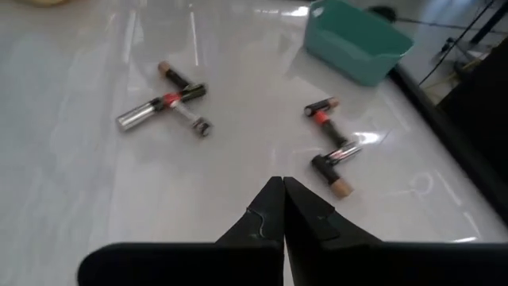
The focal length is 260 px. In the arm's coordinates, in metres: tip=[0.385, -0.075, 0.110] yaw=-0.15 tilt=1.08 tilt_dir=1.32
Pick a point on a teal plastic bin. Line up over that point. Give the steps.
Teal plastic bin: pixel (355, 40)
Going straight down, the gripper lands at: (240, 266)
Gap right in the image ≈ 0.177 m
Gap up in the image ≈ 0.366 m
Image right, in the arm's axes = (cos(yaw), sin(yaw)) = (cos(-0.15), sin(-0.15)) = (0.989, -0.149)
Image up, in the arm's axes = (-sin(yaw), cos(yaw)) = (0.149, 0.989)
Move = gap right · image right + gap up · image up = 0.177 · (0.989, -0.149) + 0.366 · (0.149, 0.989) = (0.230, 0.336) m
Goal = tip + move = (0.385, -0.075) + (0.230, 0.336) = (0.615, 0.261) m
Length of the move = √(0.230² + 0.336²) = 0.407 m
Lined up already (within 0.02 m)? 0.407 ≥ 0.02, so no
